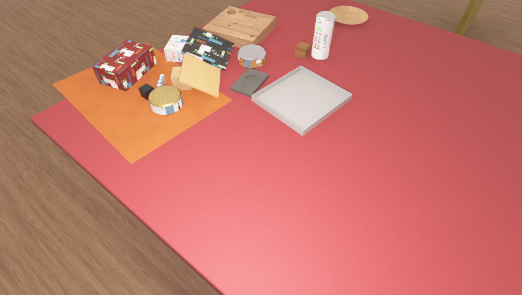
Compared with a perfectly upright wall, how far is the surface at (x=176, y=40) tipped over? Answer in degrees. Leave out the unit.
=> 90
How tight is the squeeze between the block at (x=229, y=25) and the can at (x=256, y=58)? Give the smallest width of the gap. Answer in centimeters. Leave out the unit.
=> 1.3
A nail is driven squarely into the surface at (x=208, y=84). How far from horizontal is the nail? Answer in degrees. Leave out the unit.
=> 59
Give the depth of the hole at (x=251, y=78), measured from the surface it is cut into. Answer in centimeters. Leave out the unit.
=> 0.4
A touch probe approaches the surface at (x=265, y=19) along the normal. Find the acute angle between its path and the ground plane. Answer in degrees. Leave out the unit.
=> 90
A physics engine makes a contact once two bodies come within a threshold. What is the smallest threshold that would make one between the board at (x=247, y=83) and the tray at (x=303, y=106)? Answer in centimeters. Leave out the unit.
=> 0.9
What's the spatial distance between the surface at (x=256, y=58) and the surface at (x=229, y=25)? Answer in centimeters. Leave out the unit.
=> 21.5
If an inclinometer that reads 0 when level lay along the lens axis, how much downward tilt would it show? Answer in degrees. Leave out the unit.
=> 48
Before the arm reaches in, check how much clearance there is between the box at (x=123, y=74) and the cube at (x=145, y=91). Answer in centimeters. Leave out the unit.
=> 5.0
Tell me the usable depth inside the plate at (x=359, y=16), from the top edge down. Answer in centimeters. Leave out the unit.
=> 0.8
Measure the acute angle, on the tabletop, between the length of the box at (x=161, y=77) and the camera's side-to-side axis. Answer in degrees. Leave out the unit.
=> 86
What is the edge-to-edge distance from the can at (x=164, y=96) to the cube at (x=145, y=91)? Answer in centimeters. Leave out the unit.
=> 1.3
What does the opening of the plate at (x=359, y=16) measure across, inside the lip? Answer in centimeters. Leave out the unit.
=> 13.9
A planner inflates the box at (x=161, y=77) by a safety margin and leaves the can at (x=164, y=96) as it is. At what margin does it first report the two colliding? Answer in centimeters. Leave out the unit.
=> 1.5
